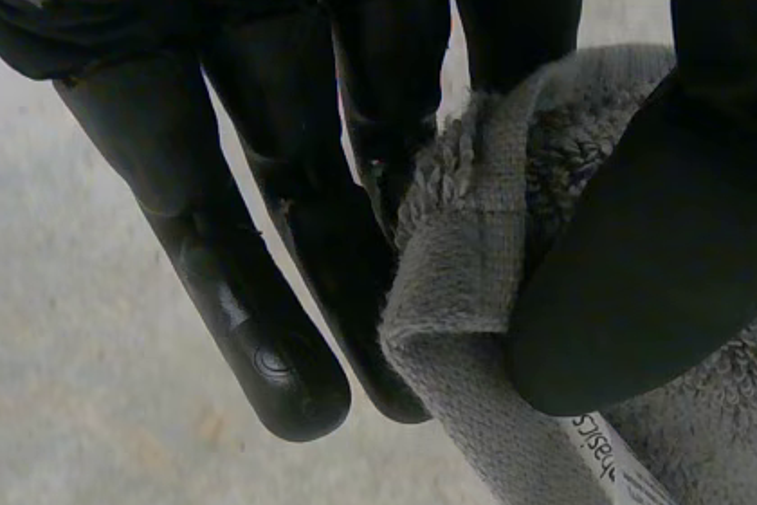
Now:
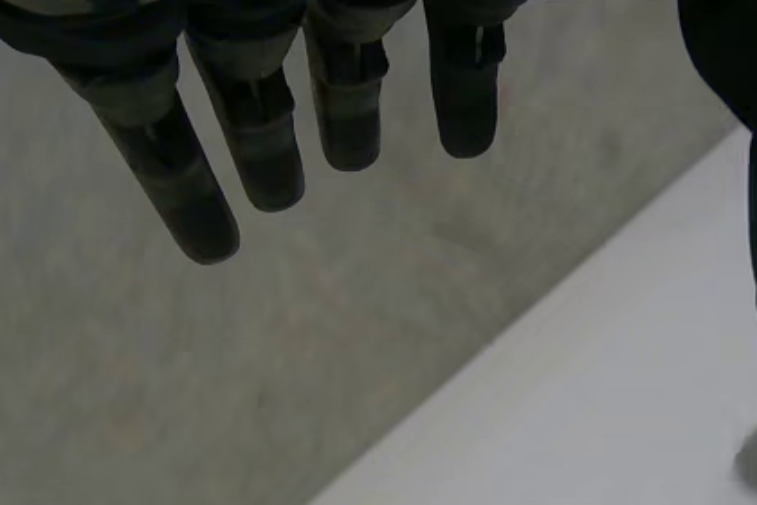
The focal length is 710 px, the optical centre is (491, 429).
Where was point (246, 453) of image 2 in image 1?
out of view
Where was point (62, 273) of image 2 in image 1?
out of view
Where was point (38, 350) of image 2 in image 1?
out of view
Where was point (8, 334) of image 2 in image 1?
out of view
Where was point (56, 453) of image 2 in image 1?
out of view
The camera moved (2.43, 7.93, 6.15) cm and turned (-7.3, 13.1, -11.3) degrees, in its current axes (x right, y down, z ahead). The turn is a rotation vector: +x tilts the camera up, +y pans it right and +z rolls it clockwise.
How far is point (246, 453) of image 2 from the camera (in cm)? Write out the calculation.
Match in image 1: out of view, so can't triangulate
Depth by eye ≈ 62.1 cm
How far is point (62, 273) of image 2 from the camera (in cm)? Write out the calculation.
Match in image 1: out of view, so can't triangulate
Depth by eye ≈ 54.6 cm
